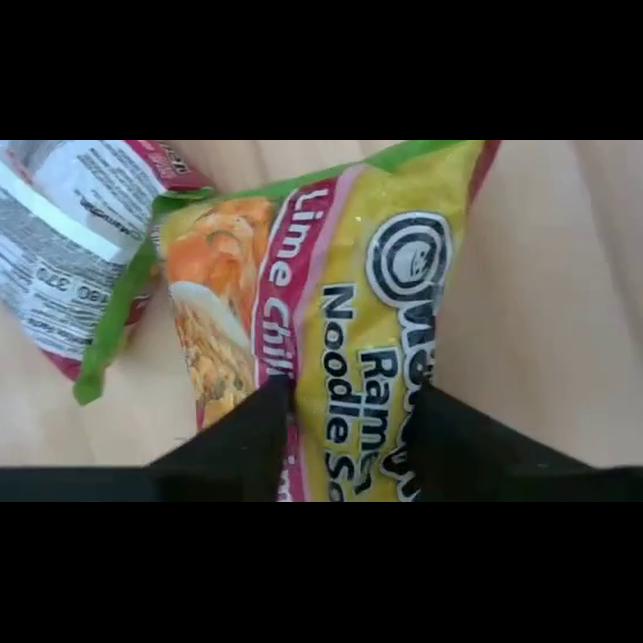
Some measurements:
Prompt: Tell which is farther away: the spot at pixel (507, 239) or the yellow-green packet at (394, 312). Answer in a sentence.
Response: That would be the spot at pixel (507, 239).

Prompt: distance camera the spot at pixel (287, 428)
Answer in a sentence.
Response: I'd say 9.9 cm.

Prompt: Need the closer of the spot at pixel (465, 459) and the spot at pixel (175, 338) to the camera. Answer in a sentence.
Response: The spot at pixel (465, 459) is the nearer one.

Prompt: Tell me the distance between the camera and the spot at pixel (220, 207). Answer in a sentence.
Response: The spot at pixel (220, 207) sits about 10.9 cm away.

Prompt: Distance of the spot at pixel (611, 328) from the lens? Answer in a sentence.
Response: It's roughly 11.6 cm from the lens.

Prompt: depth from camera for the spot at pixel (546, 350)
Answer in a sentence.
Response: It's about 12.4 cm away.

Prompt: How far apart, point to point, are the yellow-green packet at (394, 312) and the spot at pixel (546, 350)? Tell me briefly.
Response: Roughly 7.0 cm.

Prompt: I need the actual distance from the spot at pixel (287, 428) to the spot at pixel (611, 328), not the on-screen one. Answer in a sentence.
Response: I'd say 10.4 cm.

